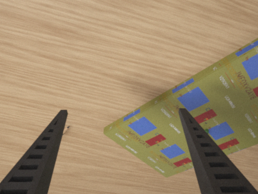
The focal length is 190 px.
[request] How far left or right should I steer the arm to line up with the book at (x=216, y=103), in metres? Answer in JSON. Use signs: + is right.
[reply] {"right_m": 0.104}
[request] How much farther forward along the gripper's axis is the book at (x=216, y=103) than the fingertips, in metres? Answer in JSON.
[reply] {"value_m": 0.053}
